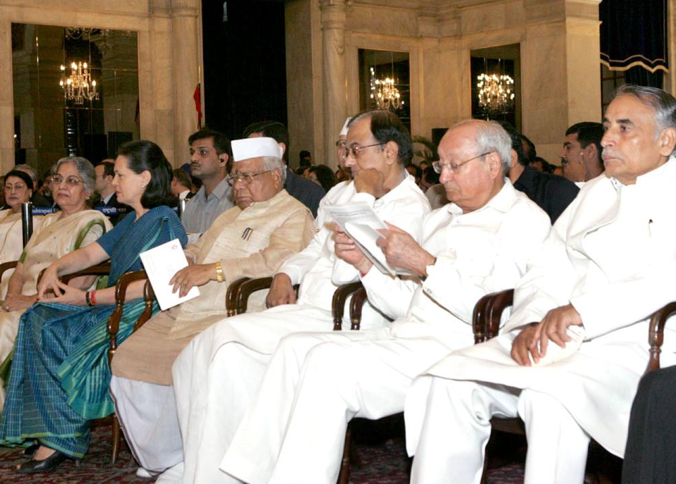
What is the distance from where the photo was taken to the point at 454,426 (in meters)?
3.05

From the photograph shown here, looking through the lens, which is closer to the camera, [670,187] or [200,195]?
[670,187]

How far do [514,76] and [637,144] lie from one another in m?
13.4

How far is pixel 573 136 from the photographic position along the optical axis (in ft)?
20.3

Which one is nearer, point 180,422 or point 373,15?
point 180,422

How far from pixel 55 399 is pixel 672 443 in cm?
311

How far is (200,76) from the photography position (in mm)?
13691

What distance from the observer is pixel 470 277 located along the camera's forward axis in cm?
351

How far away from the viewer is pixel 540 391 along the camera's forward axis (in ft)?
9.47

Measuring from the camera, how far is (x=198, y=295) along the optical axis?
461 cm

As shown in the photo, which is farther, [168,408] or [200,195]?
[200,195]

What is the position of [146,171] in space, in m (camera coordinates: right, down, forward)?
(-1.00, -0.37, 4.96)

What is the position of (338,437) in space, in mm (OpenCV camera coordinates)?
(2, 660, 3236)

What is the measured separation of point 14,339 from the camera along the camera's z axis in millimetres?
5206

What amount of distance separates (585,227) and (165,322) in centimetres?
215

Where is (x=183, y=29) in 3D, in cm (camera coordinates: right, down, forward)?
(-215, -296, 1330)

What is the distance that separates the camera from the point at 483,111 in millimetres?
16571

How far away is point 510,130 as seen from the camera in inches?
199

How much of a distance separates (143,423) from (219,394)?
0.81 metres

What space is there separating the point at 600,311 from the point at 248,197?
220cm

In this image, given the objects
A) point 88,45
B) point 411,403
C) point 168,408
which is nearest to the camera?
point 411,403

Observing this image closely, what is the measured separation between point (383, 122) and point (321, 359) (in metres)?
1.35

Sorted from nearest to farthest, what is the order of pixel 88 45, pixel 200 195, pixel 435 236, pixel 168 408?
pixel 435 236
pixel 168 408
pixel 200 195
pixel 88 45
